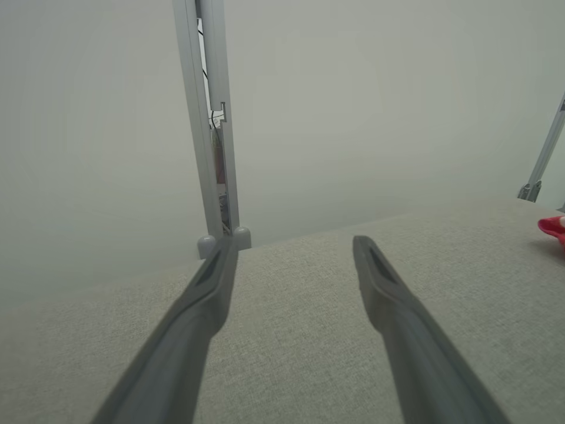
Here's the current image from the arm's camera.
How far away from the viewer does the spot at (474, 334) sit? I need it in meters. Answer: 0.220 m.
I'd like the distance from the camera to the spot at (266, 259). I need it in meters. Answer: 0.343 m.
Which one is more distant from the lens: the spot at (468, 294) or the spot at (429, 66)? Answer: The spot at (429, 66).
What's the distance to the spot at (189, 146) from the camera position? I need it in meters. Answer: 0.542 m.
